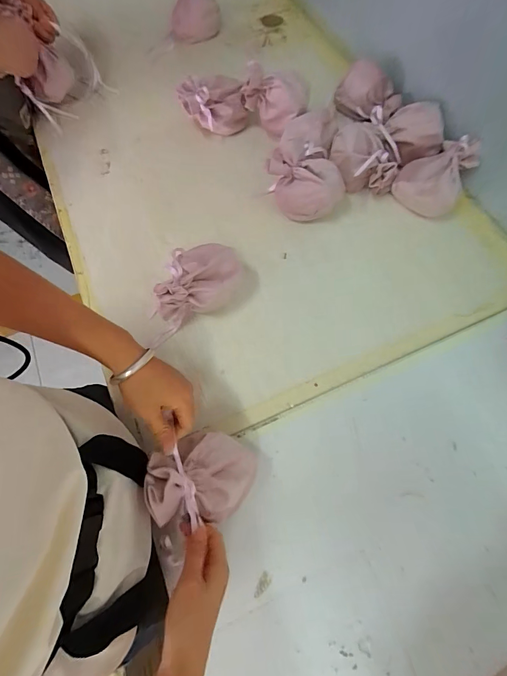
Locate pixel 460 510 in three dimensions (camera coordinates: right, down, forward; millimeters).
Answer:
(260, 217, 418)

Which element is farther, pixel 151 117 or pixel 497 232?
pixel 151 117

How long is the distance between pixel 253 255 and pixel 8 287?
35.4 cm

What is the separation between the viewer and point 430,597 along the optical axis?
1.255 feet

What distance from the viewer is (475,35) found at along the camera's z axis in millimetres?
869

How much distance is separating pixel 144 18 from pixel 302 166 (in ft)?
3.117

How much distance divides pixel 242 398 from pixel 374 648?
1.037ft

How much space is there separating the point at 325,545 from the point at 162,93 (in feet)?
2.768

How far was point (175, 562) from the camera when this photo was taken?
1.111 feet

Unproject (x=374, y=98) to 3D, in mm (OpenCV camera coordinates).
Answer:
(229, -453, 628)

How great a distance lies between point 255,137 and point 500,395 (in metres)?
0.611

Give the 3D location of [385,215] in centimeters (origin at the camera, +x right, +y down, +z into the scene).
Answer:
(22.6, -21.0, 56.8)

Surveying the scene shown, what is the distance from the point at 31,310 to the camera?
0.299 meters

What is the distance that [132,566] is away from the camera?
31.6 cm

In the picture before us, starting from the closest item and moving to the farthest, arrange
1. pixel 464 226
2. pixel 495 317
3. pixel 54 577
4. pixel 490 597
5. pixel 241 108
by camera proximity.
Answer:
pixel 54 577, pixel 490 597, pixel 495 317, pixel 464 226, pixel 241 108

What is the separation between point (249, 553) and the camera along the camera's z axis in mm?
401

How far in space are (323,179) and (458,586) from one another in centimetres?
56.9

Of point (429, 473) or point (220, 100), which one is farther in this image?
point (220, 100)

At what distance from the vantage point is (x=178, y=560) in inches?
13.35

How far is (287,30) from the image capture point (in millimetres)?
757

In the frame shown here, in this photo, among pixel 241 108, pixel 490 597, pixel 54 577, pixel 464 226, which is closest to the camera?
pixel 54 577

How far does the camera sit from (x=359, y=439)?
44.5cm
